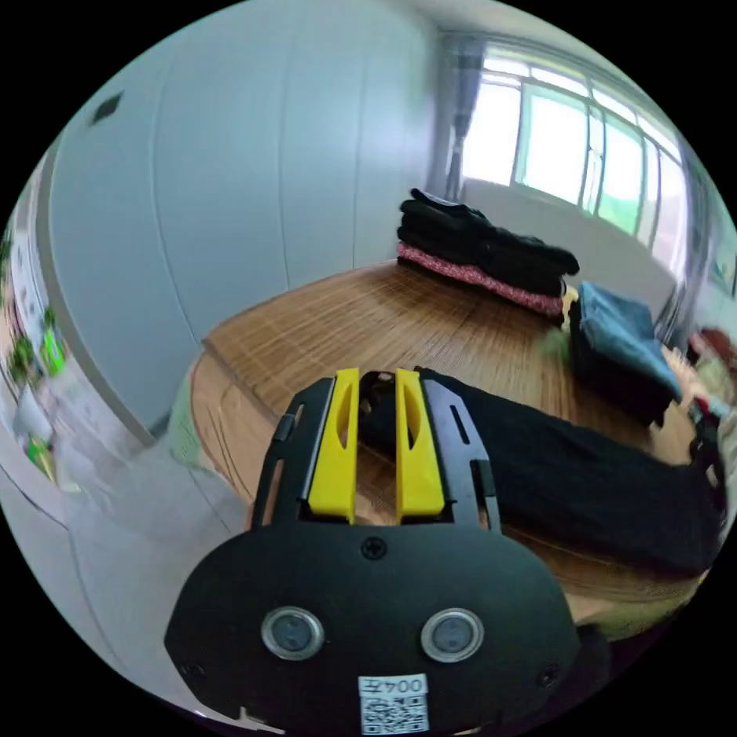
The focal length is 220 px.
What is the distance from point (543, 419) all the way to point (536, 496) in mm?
119

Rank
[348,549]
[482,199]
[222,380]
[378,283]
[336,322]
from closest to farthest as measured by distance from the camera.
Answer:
1. [348,549]
2. [222,380]
3. [336,322]
4. [378,283]
5. [482,199]

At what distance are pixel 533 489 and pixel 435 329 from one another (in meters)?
0.363

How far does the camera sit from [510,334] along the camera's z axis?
49.1 centimetres

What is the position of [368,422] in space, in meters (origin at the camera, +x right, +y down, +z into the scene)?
(0.000, 0.065, 0.263)

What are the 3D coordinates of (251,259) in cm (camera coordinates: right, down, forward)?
(-63.5, -59.1, 102.3)

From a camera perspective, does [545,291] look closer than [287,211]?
Yes

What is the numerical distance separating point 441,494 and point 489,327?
1.791ft

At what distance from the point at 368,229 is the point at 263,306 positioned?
1.537 m

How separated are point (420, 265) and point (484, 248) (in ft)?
0.803

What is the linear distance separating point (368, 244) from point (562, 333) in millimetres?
1616

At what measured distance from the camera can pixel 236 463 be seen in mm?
306

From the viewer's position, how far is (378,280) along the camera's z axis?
0.632 meters

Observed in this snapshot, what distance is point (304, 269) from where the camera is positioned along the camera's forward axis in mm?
1343

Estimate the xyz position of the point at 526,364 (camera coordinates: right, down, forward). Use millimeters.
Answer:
(339, -12, 404)

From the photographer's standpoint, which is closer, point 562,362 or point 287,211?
point 562,362

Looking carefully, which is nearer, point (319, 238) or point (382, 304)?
point (382, 304)

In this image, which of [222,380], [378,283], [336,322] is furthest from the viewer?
[378,283]

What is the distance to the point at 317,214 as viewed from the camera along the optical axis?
1.191m

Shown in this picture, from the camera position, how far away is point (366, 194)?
4.558ft

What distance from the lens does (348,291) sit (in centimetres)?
54.9

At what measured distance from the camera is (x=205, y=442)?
36.6cm

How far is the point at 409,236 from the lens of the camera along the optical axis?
70.0 cm
